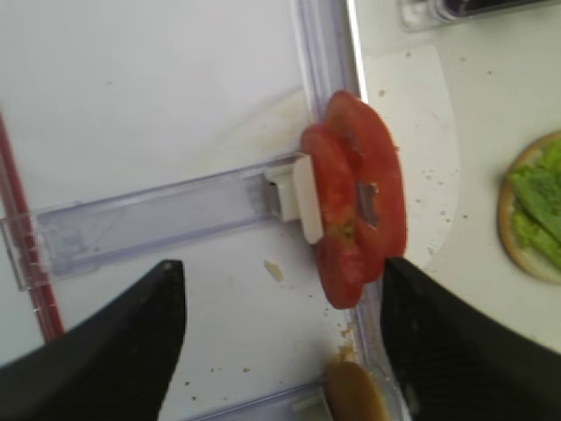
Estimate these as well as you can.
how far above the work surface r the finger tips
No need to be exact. approx. 12 centimetres
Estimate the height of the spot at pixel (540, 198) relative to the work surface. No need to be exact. approx. 2 centimetres
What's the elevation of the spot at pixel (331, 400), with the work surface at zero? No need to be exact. approx. 3 centimetres
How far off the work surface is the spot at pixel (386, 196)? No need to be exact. approx. 6 centimetres
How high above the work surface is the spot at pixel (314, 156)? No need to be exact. approx. 5 centimetres
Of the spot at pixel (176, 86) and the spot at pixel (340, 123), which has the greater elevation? the spot at pixel (340, 123)
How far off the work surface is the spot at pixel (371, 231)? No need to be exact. approx. 6 centimetres
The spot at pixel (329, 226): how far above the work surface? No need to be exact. approx. 5 centimetres
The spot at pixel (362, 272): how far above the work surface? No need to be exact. approx. 5 centimetres
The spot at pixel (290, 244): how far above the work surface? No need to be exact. approx. 0 centimetres
